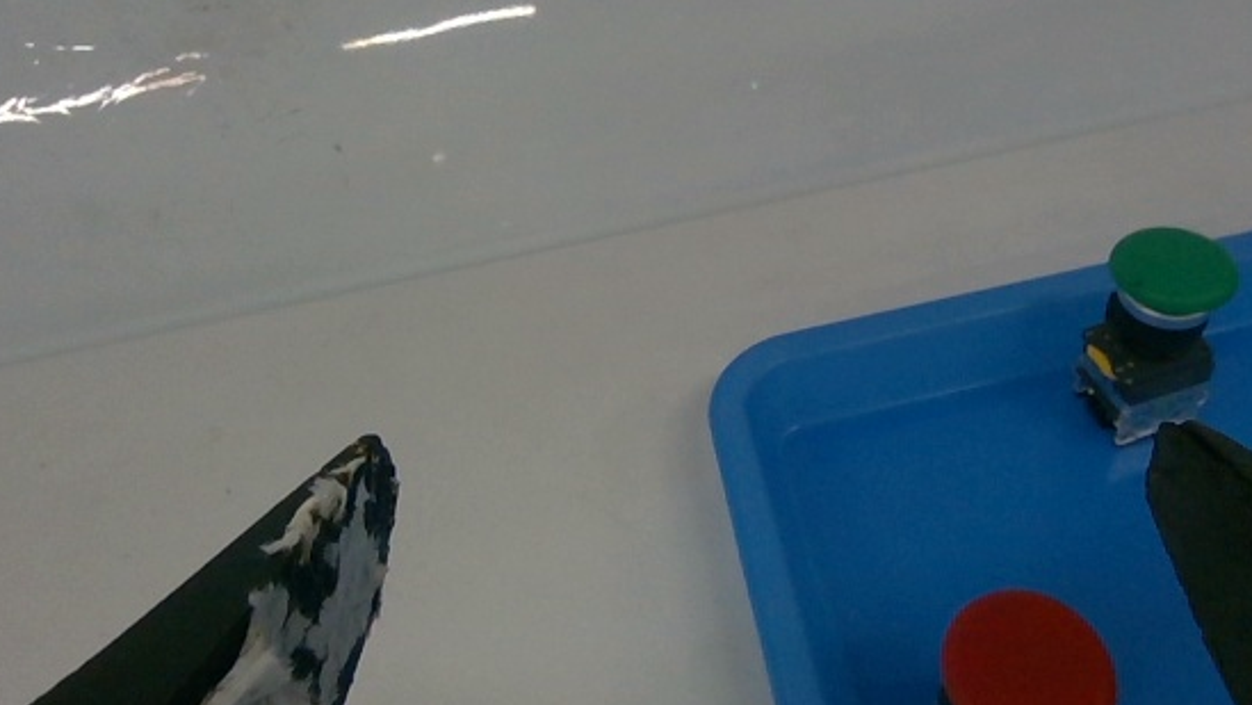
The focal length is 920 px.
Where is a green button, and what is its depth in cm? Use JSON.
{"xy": [1175, 270], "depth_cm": 29.4}
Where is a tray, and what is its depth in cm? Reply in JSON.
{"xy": [917, 464], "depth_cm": 33.8}
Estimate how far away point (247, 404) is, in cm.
41.4
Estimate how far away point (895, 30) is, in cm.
46.7
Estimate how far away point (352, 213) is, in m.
0.46
